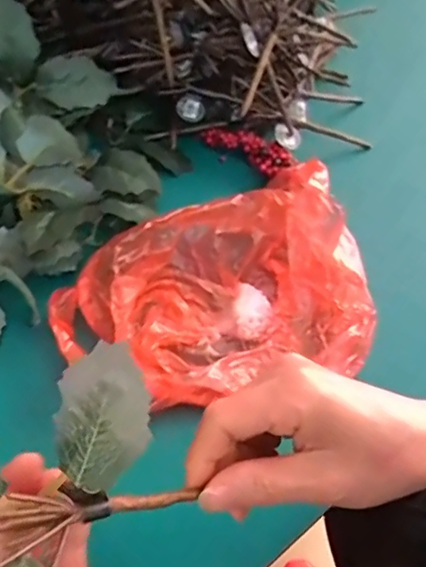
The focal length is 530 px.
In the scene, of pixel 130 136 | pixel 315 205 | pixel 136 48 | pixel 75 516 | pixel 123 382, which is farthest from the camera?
pixel 130 136

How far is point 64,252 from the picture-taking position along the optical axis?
15.27 inches

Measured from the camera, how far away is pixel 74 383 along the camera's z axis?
0.690 feet

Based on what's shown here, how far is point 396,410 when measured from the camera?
25.0 centimetres

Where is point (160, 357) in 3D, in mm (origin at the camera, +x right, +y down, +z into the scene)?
(-35, 49, 352)

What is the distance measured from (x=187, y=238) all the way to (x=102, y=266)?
0.07m

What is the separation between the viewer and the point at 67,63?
411 mm

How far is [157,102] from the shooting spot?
486 millimetres

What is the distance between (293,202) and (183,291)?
0.10 meters

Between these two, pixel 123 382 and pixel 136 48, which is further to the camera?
pixel 136 48

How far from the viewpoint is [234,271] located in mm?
407

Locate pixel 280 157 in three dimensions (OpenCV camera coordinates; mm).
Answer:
(57, -106, 454)

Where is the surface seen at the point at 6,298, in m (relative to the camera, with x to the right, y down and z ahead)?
(-0.151, 0.011, 0.389)

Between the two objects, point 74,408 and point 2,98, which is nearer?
point 74,408

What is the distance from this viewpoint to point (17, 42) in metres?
0.40

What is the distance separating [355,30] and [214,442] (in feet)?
3.55

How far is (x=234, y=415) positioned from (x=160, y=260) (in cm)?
20.1

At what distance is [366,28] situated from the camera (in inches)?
41.47

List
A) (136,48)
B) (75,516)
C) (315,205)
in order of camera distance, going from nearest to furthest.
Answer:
1. (75,516)
2. (315,205)
3. (136,48)

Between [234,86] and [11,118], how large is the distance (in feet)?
0.62

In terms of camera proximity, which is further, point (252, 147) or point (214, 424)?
point (252, 147)

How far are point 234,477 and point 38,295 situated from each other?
23.0 centimetres

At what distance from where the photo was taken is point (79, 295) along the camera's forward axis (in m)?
0.38
